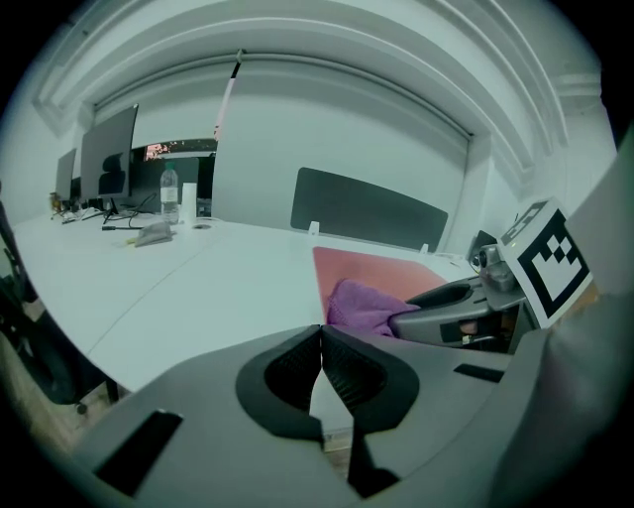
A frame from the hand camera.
Give me the range from the camera to pixel (387, 142).
Answer:
727 mm
What is the depth value of pixel (427, 230)?
Answer:
663 mm
Not the pixel distance, the real one: how far is pixel (326, 339) from pixel (256, 277)?
Answer:
200 mm
Relative to pixel (326, 339), how far back does pixel (317, 164) sit?
Answer:
647 mm
Estimate the distance between the camera and pixel (256, 277).
Answer:
256 mm
